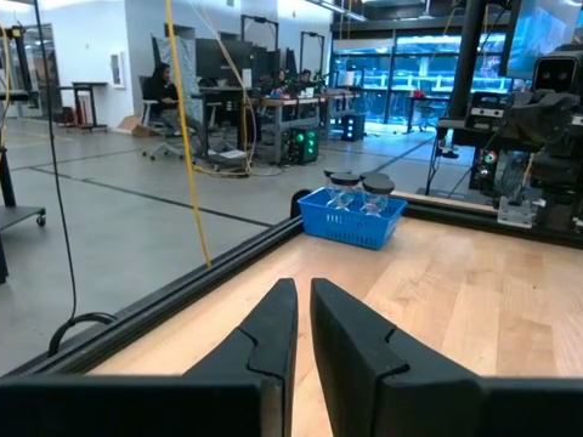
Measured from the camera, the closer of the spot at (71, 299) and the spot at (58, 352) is the spot at (58, 352).
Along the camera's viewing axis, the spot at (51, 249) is 2.37 m out.
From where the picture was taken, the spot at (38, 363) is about 0.32 m away.
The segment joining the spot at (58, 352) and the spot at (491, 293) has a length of 0.48 m.
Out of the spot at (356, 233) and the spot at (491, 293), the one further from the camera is the spot at (356, 233).
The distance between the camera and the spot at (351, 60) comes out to 5.17 m.
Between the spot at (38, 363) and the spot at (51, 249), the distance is 2.43 m.
